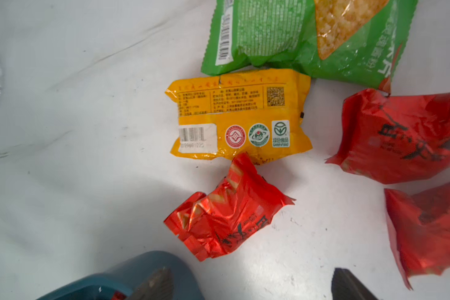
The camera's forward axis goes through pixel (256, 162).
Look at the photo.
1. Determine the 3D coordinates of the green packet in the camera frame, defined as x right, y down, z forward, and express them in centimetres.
(4.7, -7.6, 12.6)
